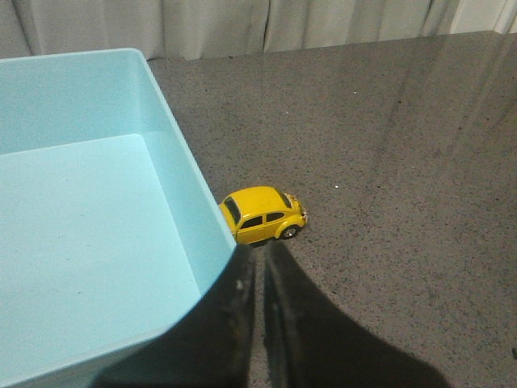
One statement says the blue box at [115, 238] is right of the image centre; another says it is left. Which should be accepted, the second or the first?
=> the second
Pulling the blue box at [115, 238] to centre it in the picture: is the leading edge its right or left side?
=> right
